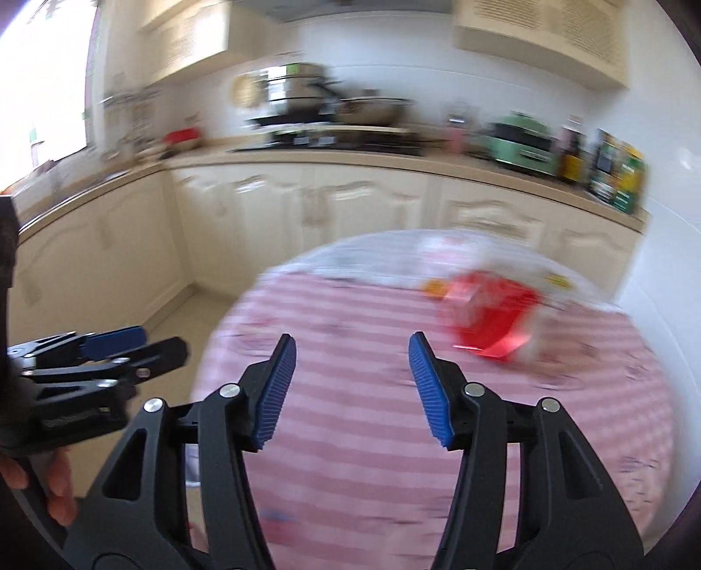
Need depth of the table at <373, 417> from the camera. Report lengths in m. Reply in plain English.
In this image, the depth of the table at <373, 417> is roughly 0.178 m.

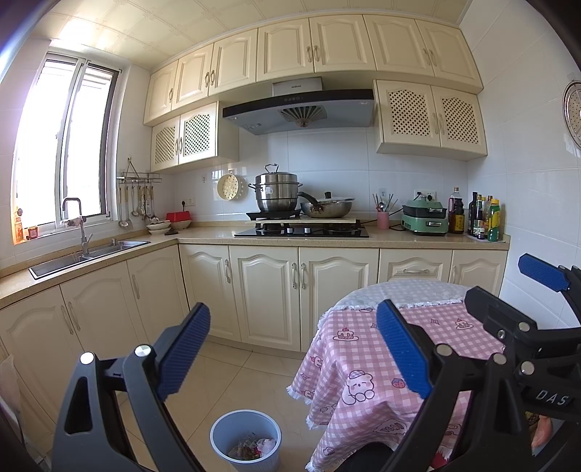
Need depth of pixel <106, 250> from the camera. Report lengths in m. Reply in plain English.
In this image, the depth of pixel <106, 250> is roughly 1.056 m.

